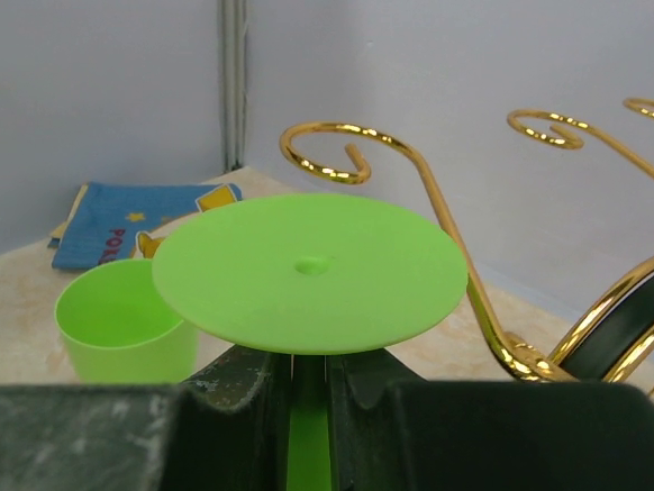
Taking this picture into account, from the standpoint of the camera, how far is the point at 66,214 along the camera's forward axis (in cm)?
66.2

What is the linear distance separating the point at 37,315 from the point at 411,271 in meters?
0.50

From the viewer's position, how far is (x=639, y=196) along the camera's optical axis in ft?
1.59

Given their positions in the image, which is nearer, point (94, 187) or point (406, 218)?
point (406, 218)

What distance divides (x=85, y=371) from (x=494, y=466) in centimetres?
28.1

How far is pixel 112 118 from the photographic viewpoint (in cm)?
65.8

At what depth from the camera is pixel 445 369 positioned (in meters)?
0.47

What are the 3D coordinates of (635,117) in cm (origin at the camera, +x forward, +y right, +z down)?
(46.0, 32.3, -13.4)

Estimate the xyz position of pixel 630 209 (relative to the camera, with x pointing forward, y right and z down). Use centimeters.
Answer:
(49.4, 34.2, -4.0)

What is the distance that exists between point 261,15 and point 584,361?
739mm

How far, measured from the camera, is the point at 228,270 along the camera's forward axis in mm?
106

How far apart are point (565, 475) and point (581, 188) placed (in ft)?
1.87

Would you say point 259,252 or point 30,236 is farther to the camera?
point 30,236

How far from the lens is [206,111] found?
78.4 centimetres

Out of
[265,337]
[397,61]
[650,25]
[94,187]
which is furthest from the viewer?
[94,187]

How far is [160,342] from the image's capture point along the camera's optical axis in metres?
0.25

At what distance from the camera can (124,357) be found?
0.811 feet

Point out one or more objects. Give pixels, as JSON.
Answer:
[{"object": "upright green glass", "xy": [120, 324]}]
